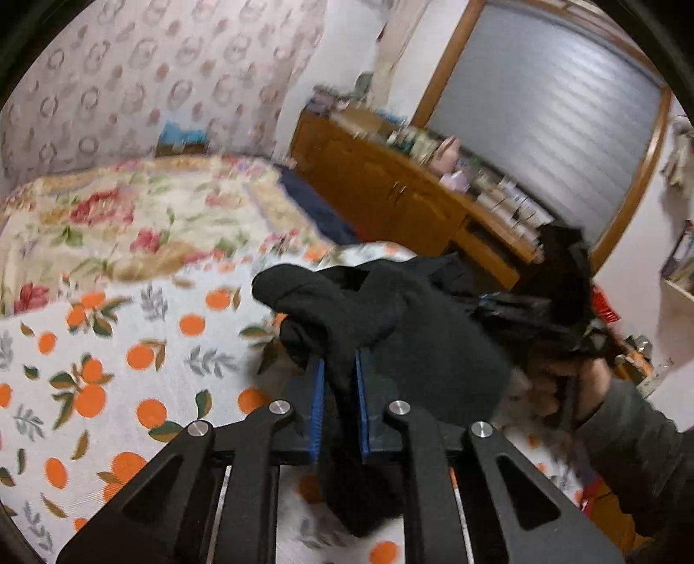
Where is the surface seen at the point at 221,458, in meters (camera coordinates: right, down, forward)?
(-0.034, 0.048, 0.061)

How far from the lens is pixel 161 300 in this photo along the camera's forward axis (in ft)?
0.604

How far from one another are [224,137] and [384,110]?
1.120 meters

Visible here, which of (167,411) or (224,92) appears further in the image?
(224,92)

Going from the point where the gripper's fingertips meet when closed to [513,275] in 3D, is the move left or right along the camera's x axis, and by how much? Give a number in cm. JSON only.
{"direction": "right", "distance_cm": 72.5}

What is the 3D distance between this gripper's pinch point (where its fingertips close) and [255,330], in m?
0.099

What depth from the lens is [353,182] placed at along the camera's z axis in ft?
4.915

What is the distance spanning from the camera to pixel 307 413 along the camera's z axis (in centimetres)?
7.7

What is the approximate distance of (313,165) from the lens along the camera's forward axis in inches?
67.94

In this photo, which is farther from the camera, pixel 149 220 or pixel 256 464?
pixel 149 220

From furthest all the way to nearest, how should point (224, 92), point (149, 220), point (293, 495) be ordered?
point (224, 92) > point (149, 220) > point (293, 495)

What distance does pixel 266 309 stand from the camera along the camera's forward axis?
0.731ft

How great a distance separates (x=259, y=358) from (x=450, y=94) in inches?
75.14

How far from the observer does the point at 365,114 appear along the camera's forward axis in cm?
137.8

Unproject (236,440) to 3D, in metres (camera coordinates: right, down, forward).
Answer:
(-0.030, 0.043, 0.066)

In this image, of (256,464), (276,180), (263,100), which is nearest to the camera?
(256,464)

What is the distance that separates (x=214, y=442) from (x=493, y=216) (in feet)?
4.709

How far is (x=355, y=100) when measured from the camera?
149.5cm

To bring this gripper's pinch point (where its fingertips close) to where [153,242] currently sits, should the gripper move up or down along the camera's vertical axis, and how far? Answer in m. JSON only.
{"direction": "up", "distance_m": 0.156}

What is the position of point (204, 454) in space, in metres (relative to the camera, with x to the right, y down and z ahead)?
(-0.036, 0.043, 0.056)

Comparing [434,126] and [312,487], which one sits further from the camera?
[434,126]

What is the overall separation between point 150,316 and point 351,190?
4.923 feet

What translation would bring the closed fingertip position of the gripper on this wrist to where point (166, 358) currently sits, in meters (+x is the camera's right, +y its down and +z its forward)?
(-0.121, 0.011, 0.025)

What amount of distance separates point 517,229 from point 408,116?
1.047 metres

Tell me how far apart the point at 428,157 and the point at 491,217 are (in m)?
0.543

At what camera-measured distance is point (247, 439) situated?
6.2 centimetres

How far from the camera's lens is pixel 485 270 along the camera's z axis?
1.075 m
